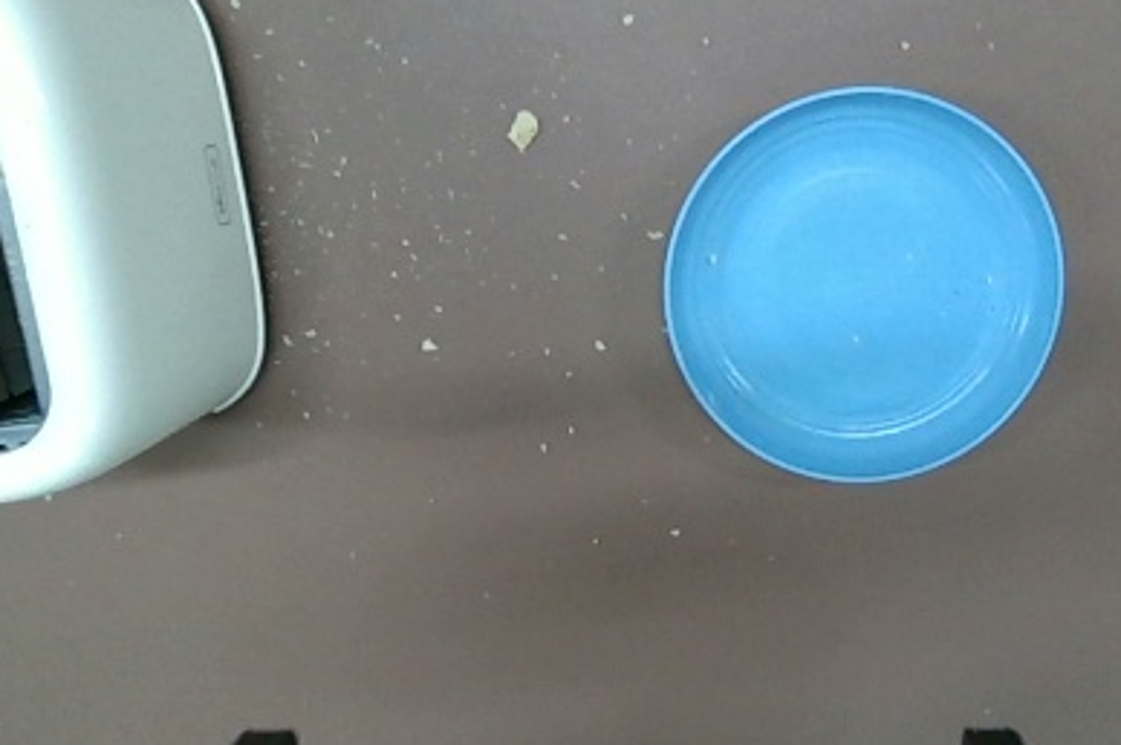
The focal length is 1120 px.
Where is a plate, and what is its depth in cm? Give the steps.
Location: (865, 246)
Edges: (665, 284), (1061, 284)
Apparent size = 1061 - 665 = 396 px
Physical size: about 19.7 cm
Distance from the camera = focal length * physical size / apparent size = 1120 * 19.7 / 396 = 55.7 cm
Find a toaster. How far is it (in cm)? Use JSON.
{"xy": [24, 79], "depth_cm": 40.0}
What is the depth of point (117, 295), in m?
0.429
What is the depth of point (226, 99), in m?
0.547
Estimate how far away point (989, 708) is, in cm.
62.7
